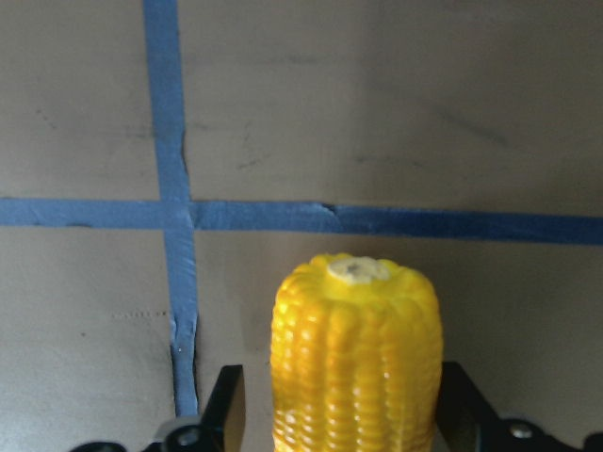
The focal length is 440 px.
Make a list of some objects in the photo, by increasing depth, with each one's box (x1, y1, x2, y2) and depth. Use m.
blue tape: [143, 0, 198, 416], 0.128 m
blue tape: [191, 202, 603, 245], 0.148 m
blue tape: [0, 199, 170, 229], 0.151 m

